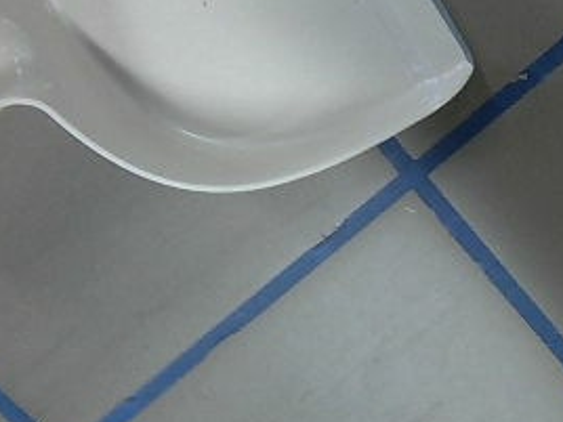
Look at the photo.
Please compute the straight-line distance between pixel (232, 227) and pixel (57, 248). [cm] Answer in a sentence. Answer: I get 8.7 centimetres.
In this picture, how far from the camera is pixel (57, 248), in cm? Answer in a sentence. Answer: It's about 51.1 centimetres away.
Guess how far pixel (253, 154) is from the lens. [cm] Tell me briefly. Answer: Roughly 47.3 centimetres.
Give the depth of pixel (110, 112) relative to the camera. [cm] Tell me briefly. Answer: Maybe 47.0 centimetres.
